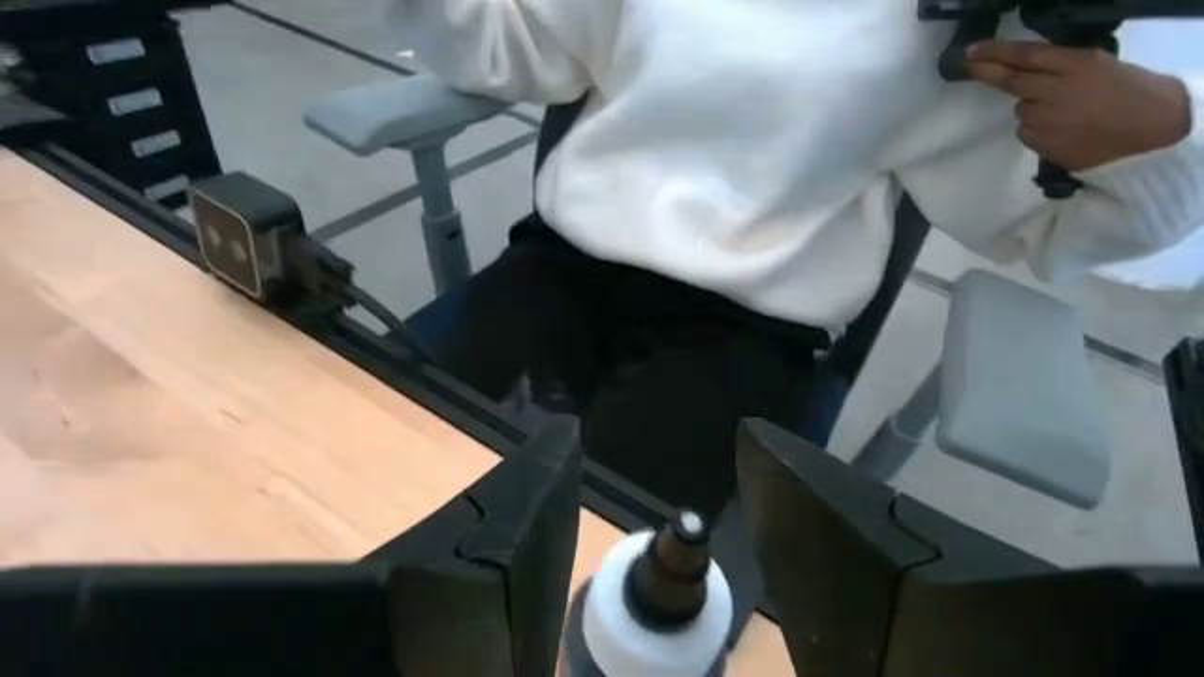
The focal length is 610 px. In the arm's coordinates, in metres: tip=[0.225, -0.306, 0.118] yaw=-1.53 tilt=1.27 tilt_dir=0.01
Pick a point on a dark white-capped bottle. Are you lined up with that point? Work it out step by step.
Dark white-capped bottle: pixel (649, 610)
Going straight down, the gripper lands at: (642, 541)
Offset right in the image: about 0.000 m
Offset up in the image: about -0.015 m
Image right, in the arm's axes = (cos(yaw), sin(yaw)) = (cos(-1.53), sin(-1.53)) = (0.041, -0.999)
Image up, in the arm's axes = (-sin(yaw), cos(yaw)) = (0.999, 0.041)
Move = offset right * image right + offset up * image up = 0.000 * (0.041, -0.999) + (-0.015) * (0.999, 0.041) = (-0.015, -0.001) m
New position = tip + move = (0.225, -0.306) + (-0.015, -0.001) = (0.210, -0.307) m
Distance to move = sqrt((-0.015)^2 + (-0.001)^2) = 0.015 m
Lined up (within 0.02 m)? 0.015 < 0.02, so yes
